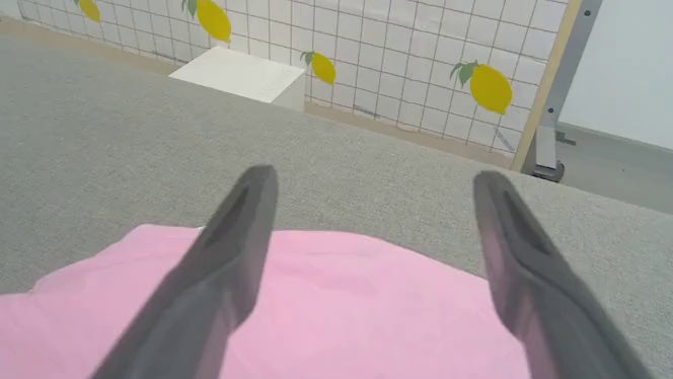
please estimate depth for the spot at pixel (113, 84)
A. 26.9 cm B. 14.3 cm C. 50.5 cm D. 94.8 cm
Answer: C
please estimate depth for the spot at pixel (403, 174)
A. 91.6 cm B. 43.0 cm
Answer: B
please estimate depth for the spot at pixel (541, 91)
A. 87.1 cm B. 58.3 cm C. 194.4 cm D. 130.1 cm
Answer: A
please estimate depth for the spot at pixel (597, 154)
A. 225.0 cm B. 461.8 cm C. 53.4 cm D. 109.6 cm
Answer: D
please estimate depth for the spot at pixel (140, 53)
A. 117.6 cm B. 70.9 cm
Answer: A
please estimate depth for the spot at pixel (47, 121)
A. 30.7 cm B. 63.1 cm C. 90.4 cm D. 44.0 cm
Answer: D
